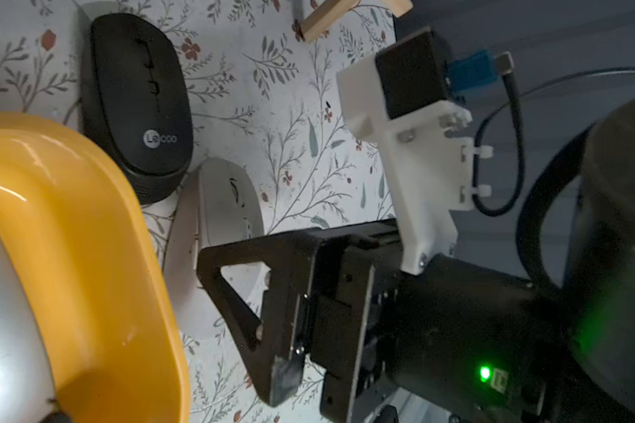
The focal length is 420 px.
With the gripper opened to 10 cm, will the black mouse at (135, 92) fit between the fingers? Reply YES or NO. YES.
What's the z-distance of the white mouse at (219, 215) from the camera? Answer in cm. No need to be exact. 25 cm.
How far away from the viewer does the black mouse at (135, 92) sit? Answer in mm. 217 mm.
